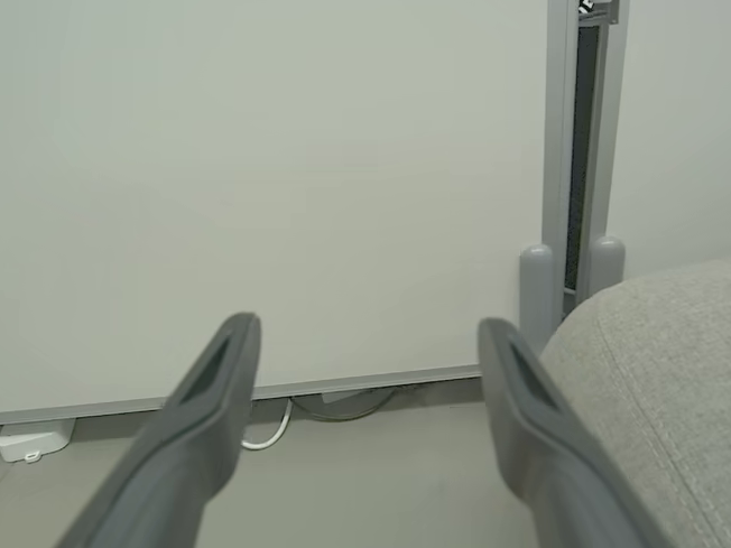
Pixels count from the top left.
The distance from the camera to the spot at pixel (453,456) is 689 mm.
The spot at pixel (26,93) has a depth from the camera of 569 mm.
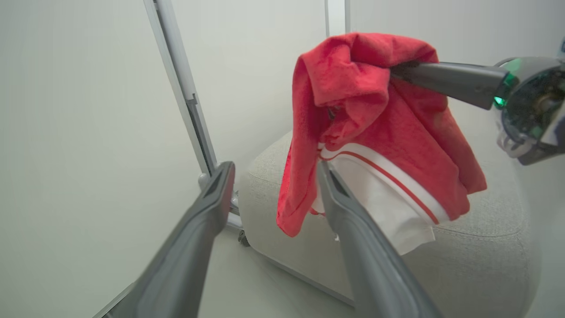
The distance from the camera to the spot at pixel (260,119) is 967 mm.
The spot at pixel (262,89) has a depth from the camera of 950 mm.
